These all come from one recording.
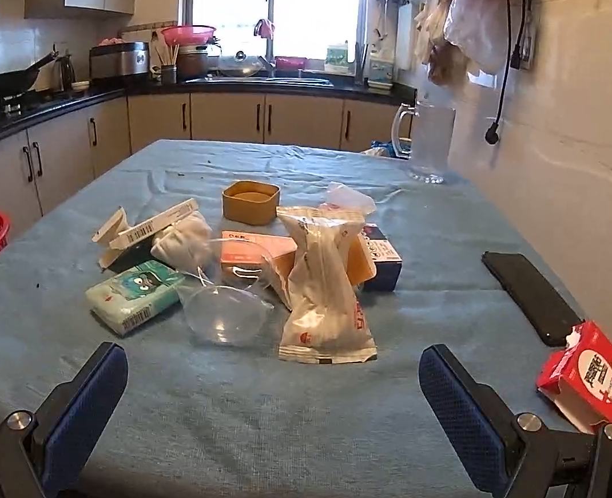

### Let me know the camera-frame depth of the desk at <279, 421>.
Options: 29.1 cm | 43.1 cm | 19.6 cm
19.6 cm

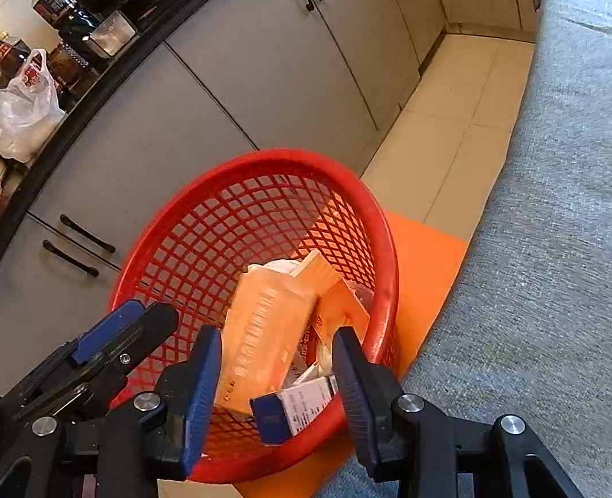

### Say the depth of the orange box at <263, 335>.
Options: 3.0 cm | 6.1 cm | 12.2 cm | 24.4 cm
24.4 cm

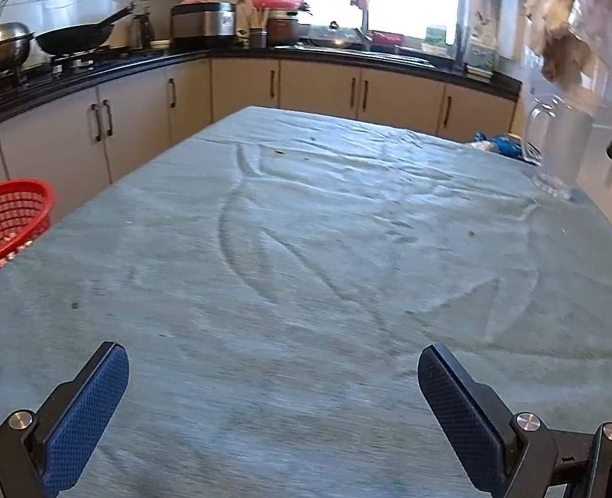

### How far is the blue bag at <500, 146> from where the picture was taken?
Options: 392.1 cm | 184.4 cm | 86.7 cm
86.7 cm

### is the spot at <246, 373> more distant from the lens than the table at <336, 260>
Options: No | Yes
No

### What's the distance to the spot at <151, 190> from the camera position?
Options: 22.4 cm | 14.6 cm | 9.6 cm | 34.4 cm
34.4 cm

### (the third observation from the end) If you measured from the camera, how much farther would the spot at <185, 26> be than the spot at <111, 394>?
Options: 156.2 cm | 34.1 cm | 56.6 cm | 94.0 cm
156.2 cm

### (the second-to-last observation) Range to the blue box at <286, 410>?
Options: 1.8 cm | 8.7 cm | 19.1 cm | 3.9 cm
19.1 cm

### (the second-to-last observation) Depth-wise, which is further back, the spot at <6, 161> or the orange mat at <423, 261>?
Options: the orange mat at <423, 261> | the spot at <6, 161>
the spot at <6, 161>

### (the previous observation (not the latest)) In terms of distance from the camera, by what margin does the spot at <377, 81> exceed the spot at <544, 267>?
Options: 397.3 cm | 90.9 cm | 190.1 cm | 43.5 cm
90.9 cm

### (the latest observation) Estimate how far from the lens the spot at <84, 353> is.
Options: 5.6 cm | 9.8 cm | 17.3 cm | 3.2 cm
17.3 cm

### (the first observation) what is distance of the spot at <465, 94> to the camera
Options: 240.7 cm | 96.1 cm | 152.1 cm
96.1 cm

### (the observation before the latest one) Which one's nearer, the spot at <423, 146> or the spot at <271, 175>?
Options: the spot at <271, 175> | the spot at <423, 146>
the spot at <271, 175>

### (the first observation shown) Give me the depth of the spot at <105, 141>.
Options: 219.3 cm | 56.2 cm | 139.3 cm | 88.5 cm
139.3 cm

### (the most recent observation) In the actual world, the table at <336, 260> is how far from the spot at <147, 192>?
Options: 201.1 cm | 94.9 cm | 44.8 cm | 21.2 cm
21.2 cm

